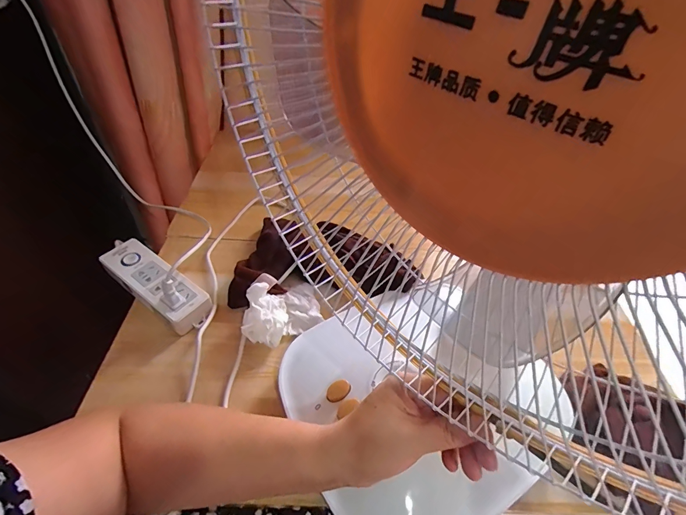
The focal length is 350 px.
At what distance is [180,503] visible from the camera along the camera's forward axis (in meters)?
0.29

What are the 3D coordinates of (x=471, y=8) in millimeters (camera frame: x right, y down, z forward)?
(31, -59, 85)

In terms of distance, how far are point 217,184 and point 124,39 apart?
0.24 m

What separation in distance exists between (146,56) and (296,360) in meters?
0.51

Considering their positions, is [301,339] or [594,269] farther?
[301,339]

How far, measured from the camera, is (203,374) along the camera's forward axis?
0.41m

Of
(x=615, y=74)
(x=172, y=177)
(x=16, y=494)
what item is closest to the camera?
(x=615, y=74)

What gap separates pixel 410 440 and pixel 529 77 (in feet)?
0.76

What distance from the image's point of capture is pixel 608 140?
7.9 cm

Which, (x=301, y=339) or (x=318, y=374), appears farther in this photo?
(x=301, y=339)

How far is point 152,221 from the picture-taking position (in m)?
0.65

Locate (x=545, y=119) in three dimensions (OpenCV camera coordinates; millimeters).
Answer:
(48, -33, 84)

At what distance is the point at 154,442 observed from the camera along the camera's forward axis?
283mm

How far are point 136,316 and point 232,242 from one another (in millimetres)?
172

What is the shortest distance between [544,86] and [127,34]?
0.62m

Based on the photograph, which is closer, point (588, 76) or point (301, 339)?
point (588, 76)

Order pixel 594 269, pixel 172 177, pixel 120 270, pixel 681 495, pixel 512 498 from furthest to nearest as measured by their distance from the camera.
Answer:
pixel 172 177 > pixel 120 270 > pixel 512 498 > pixel 681 495 > pixel 594 269

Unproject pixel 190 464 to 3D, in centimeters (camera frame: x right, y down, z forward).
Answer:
(-12.1, 16.3, 28.1)

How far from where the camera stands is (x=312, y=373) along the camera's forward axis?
376mm

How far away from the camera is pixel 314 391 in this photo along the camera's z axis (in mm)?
362

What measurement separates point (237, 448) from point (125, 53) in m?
0.56

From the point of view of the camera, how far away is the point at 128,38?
0.51 meters

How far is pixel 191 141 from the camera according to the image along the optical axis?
0.69 meters
